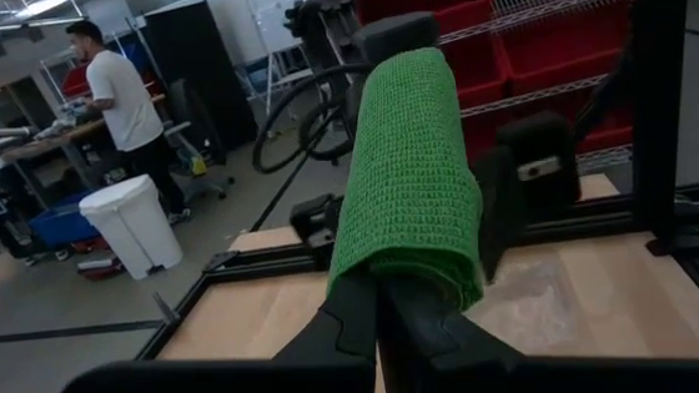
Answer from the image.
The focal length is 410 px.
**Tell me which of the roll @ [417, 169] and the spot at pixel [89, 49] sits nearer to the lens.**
It looks like the roll @ [417, 169] is nearer.

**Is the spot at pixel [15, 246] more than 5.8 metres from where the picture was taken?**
Nope

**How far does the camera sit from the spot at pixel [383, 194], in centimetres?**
It's 10.7 centimetres away.

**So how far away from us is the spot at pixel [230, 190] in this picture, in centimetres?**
It's about 377.0 centimetres away.

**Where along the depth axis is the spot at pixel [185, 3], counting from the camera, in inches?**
I'd say 167.9 inches.

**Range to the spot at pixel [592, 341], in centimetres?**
The spot at pixel [592, 341] sits about 42.7 centimetres away.

